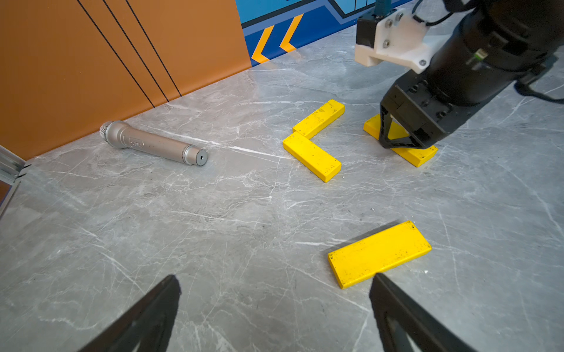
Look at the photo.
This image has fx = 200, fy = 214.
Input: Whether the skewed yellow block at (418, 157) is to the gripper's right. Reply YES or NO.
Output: YES
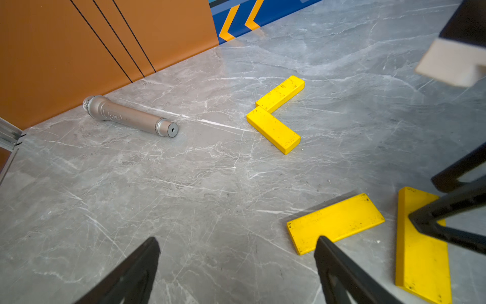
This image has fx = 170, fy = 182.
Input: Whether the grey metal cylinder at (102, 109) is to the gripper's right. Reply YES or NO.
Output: NO
